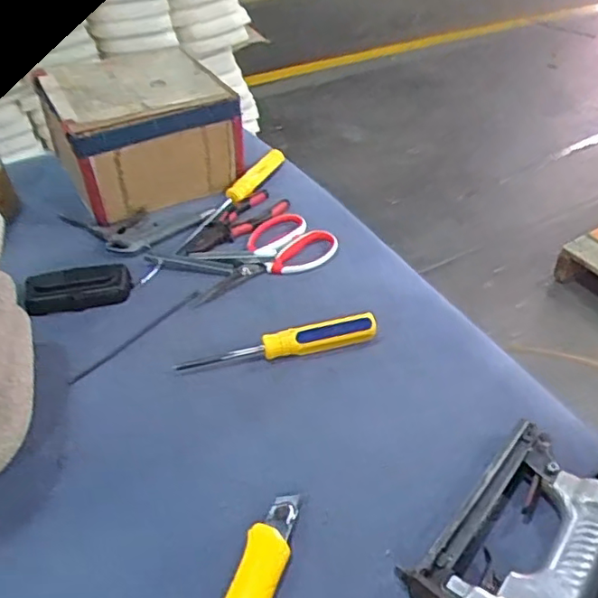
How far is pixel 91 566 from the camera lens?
0.444 m

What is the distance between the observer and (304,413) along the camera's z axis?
21.21 inches

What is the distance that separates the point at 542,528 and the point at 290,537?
0.623 feet

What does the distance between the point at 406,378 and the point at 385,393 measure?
0.030 meters

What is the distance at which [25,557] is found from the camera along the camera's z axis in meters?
0.441

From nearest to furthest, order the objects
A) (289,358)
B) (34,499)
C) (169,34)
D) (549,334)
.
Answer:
1. (34,499)
2. (289,358)
3. (549,334)
4. (169,34)

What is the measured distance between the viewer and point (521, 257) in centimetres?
189.6

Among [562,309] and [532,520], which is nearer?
[532,520]

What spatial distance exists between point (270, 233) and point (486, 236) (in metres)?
1.403

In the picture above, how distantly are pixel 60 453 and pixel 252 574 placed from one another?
196 mm

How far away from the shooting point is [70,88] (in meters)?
0.783

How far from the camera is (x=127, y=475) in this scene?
0.489 meters

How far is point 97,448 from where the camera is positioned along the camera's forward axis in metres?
0.506

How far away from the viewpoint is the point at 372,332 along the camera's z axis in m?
0.590

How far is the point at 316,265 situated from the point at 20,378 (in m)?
0.337

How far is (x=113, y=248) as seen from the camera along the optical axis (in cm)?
71.2

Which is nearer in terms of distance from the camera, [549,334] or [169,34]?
[549,334]

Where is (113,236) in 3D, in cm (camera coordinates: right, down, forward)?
(-22.6, -7.6, 73.0)

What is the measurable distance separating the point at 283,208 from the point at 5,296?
366mm

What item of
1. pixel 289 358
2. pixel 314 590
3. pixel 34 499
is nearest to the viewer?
pixel 314 590

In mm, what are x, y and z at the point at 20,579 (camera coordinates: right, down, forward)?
(-201, 202, 432)

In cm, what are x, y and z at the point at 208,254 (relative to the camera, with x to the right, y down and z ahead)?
(-10.6, -5.2, 70.2)

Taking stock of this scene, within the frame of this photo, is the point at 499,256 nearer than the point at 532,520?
No
